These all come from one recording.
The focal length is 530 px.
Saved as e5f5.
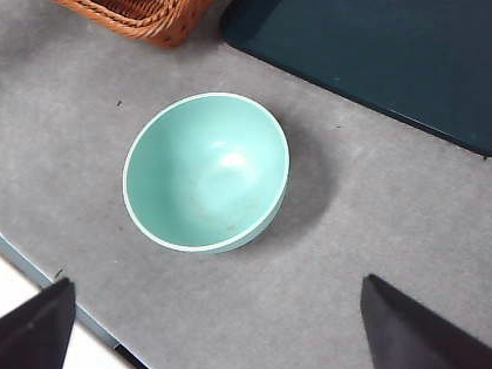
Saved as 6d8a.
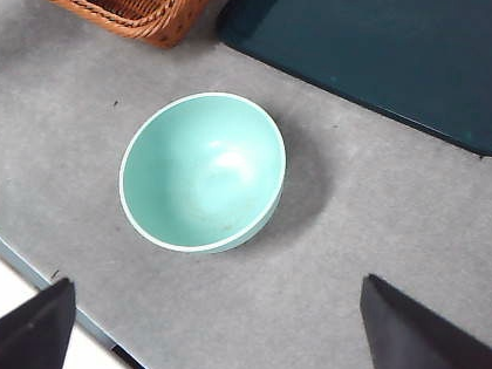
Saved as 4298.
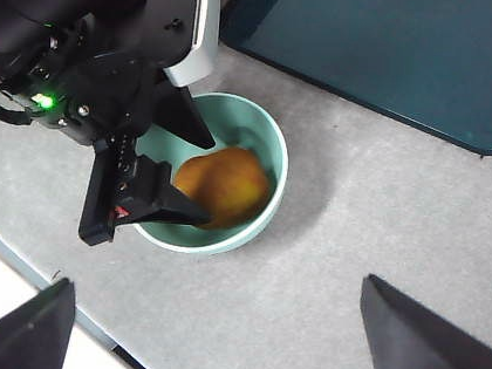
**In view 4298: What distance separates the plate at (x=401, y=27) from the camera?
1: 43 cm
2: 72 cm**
1

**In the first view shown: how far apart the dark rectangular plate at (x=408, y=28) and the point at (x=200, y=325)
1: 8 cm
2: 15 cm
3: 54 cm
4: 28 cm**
4

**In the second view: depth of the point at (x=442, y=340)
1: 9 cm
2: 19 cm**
1

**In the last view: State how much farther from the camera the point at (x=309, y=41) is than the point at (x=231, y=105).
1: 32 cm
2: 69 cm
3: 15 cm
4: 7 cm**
4

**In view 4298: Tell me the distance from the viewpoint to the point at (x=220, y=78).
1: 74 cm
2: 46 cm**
2

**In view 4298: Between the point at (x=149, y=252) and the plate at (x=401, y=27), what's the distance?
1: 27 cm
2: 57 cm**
1

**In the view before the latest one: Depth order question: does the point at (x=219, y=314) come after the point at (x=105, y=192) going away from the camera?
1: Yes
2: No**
2

